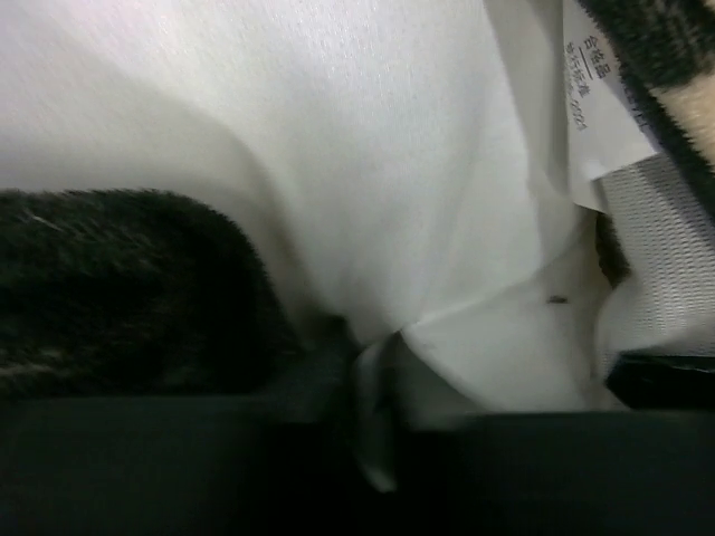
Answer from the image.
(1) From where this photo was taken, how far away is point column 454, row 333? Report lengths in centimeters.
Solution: 12 centimeters.
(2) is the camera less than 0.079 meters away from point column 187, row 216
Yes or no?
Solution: No.
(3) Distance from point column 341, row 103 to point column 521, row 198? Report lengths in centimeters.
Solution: 5 centimeters.
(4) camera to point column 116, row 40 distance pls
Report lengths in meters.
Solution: 0.09 meters.
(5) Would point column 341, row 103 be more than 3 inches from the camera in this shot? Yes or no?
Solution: Yes.
